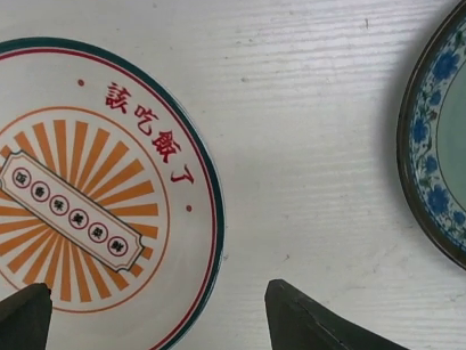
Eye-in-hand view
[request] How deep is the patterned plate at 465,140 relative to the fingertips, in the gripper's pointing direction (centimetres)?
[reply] about 8.1 cm
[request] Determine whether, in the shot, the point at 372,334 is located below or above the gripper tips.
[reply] below
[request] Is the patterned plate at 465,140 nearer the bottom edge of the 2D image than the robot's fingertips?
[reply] no
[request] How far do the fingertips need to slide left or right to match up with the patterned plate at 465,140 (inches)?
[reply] 5.5 in to the right
